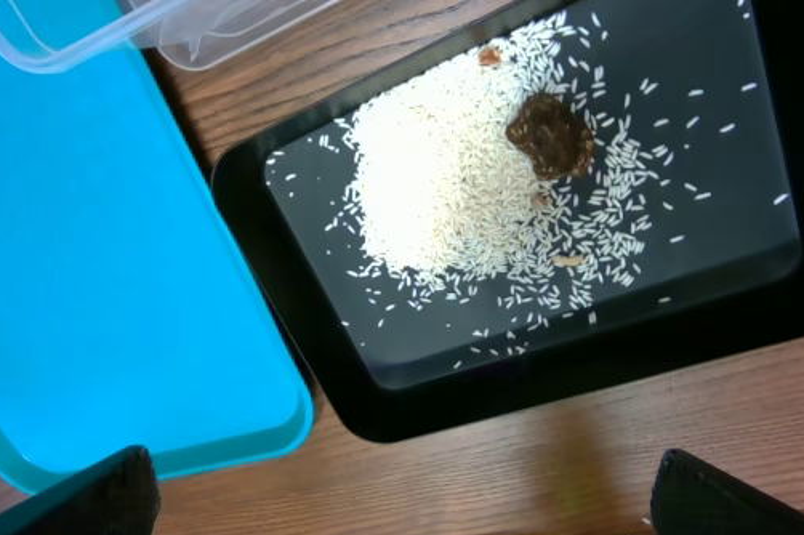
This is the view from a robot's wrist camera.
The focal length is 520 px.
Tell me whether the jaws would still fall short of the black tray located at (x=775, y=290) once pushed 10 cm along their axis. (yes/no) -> Yes.
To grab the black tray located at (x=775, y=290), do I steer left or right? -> Right.
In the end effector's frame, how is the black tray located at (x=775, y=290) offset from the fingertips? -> 19.2 cm right, 4.2 cm down, 17.1 cm forward.
